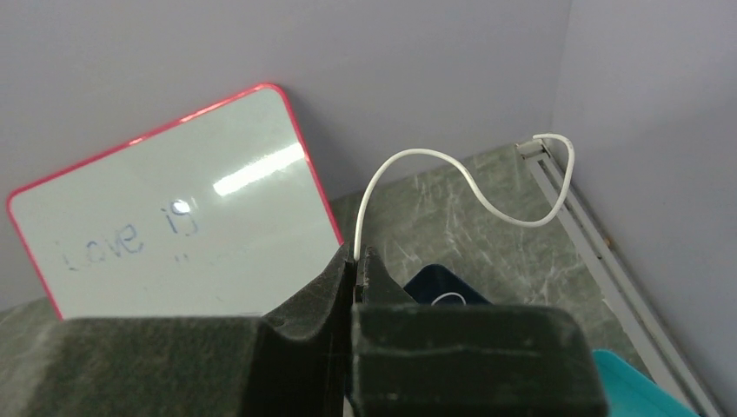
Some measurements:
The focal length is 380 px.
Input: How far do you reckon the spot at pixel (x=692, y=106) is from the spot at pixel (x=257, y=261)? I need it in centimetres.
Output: 47.0
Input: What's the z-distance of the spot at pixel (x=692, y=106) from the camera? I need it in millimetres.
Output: 307
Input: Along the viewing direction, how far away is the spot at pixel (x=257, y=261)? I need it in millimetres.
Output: 479
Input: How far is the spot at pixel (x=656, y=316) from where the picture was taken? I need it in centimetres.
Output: 44.9
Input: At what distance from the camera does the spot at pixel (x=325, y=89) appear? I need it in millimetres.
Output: 463
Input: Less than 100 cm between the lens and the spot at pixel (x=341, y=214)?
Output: Yes.
